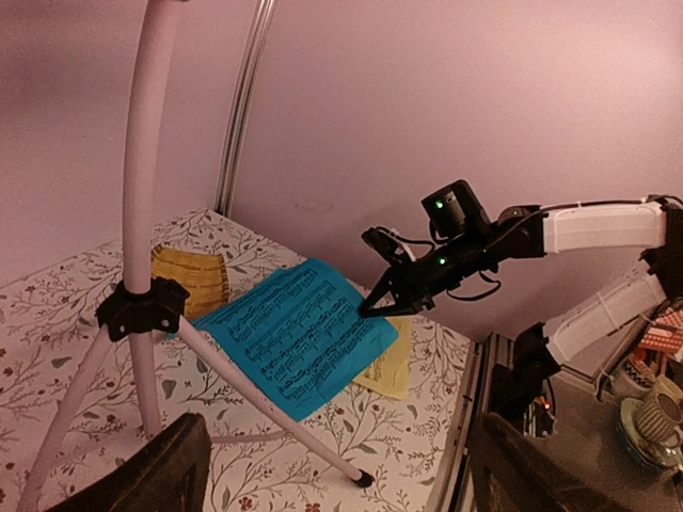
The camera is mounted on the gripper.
the blue sheet near 299,341 along-axis offset from fingertips - 12 inches
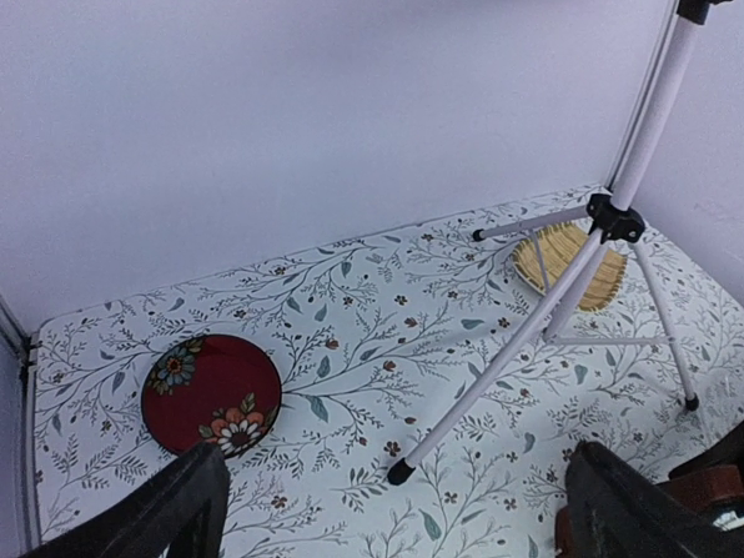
the plate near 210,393 along-axis offset from fingertips - 10 inches
